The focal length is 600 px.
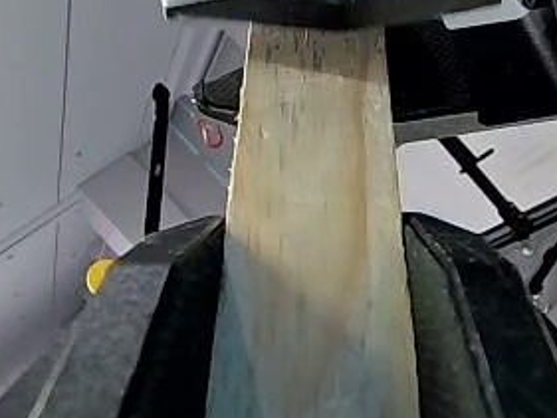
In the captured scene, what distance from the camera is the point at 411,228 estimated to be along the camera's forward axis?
8.8 cm

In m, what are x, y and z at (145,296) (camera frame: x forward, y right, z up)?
(0.070, -0.015, -0.010)

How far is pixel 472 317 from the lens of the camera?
0.065 metres

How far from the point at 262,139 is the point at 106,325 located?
43 mm

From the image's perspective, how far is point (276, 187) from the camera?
9.3 centimetres

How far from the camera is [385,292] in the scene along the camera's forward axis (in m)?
0.080

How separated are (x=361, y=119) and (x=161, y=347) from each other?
5.2 cm

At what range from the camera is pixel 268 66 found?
0.100m

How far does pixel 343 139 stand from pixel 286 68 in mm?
16

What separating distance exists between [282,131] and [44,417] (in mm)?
56

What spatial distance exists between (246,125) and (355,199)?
0.077ft

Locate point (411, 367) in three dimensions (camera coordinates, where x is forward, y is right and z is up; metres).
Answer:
(0.074, 0.017, -0.020)

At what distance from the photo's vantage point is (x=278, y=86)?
10.2cm

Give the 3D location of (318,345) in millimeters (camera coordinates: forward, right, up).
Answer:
(76, 5, -17)

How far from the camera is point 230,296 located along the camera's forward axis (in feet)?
0.266

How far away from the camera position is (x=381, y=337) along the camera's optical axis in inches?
2.99

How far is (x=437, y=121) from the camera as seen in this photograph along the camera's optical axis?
0.470 ft
